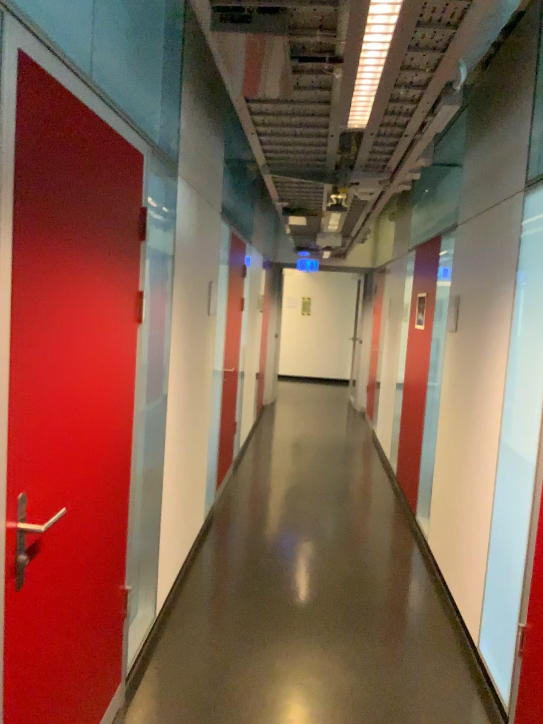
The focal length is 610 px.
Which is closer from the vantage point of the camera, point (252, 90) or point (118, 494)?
point (252, 90)

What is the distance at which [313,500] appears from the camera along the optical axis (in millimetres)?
4867

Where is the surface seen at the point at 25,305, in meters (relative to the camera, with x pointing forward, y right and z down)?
(1.34, -0.54, -0.11)

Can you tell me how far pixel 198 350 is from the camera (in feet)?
11.6

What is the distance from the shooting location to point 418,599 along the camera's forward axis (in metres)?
3.36

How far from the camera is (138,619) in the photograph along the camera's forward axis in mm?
2801

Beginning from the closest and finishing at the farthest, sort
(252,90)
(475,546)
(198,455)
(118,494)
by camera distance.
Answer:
(252,90) < (118,494) < (475,546) < (198,455)

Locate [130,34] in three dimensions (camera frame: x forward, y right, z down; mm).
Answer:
(2672, -617, -1407)

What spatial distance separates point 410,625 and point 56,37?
311 cm

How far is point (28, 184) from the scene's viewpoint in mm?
1311

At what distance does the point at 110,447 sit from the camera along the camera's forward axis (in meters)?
2.06

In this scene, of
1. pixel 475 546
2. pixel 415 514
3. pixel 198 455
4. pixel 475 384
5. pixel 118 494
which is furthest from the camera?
pixel 415 514

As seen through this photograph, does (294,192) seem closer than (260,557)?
No

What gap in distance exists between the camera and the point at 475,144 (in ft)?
10.9

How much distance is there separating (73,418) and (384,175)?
7.27 ft

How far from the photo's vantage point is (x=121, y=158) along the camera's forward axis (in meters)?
1.94

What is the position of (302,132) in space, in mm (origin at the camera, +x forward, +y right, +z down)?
(2551, 135, -928)

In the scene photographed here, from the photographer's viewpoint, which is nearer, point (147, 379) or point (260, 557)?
point (147, 379)

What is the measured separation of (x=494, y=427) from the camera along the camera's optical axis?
2666 mm

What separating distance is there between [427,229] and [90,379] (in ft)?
11.2

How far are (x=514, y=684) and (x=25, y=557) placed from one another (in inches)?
71.0

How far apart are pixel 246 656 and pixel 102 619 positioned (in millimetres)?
934

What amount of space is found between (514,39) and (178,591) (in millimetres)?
3185
